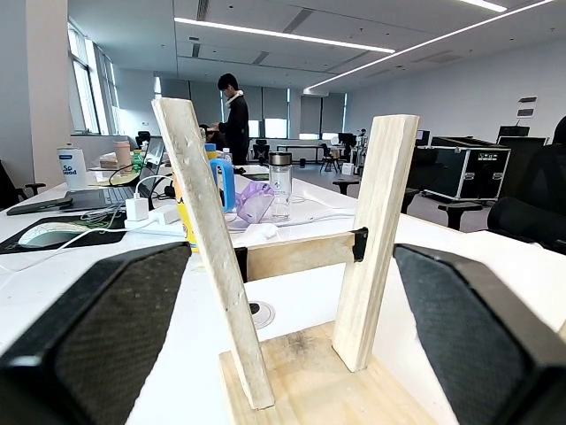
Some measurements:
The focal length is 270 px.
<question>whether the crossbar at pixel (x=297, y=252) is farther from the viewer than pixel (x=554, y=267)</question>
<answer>no</answer>
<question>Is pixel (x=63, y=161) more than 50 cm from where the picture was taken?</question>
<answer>yes</answer>
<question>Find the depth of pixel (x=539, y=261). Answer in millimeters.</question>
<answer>499 mm</answer>
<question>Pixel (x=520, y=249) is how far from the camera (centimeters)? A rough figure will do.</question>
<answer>55 cm</answer>
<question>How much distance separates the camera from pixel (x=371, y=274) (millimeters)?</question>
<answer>220 mm</answer>
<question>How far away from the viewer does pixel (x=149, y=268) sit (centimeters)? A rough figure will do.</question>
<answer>7 cm</answer>
